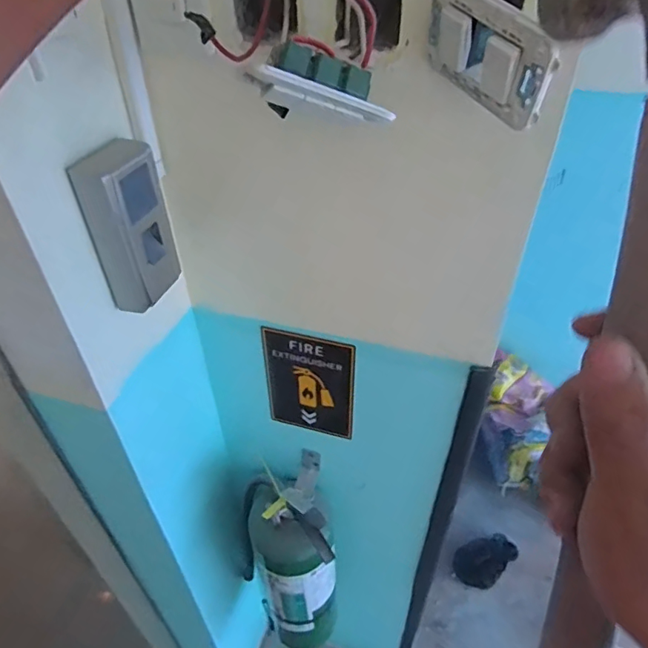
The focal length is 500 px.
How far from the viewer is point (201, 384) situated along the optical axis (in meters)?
0.748

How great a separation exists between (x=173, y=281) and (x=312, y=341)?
188mm

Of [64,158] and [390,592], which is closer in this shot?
[64,158]

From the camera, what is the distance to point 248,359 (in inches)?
28.96

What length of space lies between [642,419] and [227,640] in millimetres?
1166

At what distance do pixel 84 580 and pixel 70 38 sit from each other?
154.4cm

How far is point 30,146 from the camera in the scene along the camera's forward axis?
0.375m

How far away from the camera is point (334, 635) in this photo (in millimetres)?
1303

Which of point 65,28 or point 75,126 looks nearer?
point 65,28

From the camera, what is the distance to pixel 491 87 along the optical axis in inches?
13.04

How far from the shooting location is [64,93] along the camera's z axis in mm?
386

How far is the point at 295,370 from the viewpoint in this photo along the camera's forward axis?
2.166ft

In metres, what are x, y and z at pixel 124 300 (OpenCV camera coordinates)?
(-0.198, -0.023, 0.492)

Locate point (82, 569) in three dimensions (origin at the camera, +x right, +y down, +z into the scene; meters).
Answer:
(-0.714, 0.727, 1.470)

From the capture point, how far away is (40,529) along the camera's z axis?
1.682 meters

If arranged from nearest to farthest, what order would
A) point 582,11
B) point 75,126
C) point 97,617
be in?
point 582,11 < point 75,126 < point 97,617

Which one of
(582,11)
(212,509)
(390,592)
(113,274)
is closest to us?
(582,11)

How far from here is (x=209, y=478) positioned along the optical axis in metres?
0.844

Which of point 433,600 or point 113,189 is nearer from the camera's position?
point 113,189

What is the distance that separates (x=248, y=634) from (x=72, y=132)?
1.145m

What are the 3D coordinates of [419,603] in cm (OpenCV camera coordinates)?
(18.6, 54.6, 97.3)

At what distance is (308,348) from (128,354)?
21.6 centimetres

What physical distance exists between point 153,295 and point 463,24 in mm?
361
